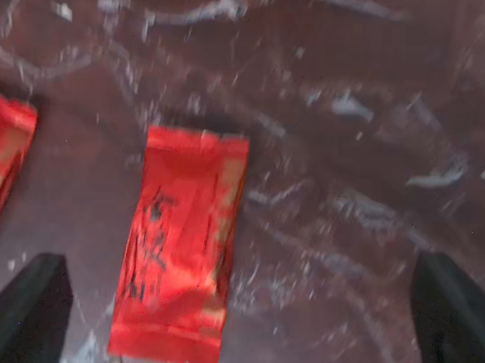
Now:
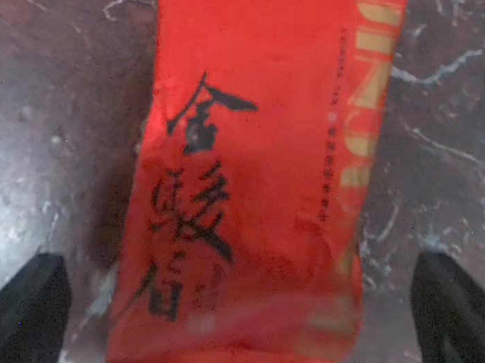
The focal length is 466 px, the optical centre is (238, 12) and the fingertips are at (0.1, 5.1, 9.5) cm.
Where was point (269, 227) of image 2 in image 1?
[181, 256]
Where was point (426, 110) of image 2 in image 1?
[271, 216]
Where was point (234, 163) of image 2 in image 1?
[168, 227]
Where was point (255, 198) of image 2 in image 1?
[176, 242]
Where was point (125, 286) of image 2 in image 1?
[122, 286]
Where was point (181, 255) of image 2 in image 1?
[145, 268]
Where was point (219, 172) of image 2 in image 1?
[161, 230]
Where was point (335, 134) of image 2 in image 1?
[212, 216]
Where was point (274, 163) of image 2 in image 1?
[184, 227]
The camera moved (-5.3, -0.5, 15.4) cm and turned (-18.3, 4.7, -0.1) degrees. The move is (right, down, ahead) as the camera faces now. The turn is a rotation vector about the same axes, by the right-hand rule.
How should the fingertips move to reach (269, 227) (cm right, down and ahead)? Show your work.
Match in image 1: (181, 256)
Lens distortion: small, but non-square pixels can throw off triangulation
Estimated depth ≈ 9.2 cm
Right of the camera ≈ 0.6 cm
Down from the camera ≈ 4.0 cm
From the fingertips = (right, down, depth) - fingertips = (0.6, 4.0, 9.2) - (0.1, 5.1, 9.5) = (0.5, -1.1, -0.3) cm
Is that point where the fingertips would close? maybe
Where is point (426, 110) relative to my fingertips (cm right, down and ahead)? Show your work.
Match in image 1: (271, 216)
Lens distortion: small
With the camera's turn undone = (271, 216) rotated by (18.3, -4.7, 0.1) degrees = (231, 55)
Disparity in x = 231 - 426 = -195 px
Pixels from centre = 231 - 238 = -7 px
Depth = (focal length × move right - pixels from centre × move ahead) / disparity = (466 × (-5.3) - (-7) × 15.4) / (-195) = (-2469.8 - (-107.8)) / (-195) = -2362 / (-195) = 12.1 cm
Right of the camera = (x - centre x) × depth / focal length = (426 - 238) × 12.1 / 466 = 4.9 cm
Down from the camera = (y - centre y) × depth / focal length = (110 - 12) × 12.1 / 466 = 2.5 cm
From the fingertips = (right, down, depth) - fingertips = (4.9, 2.5, 12.1) - (0.1, 5.1, 9.5) = (4.8, -2.6, 2.6) cm
Is that point where the fingertips would close? no
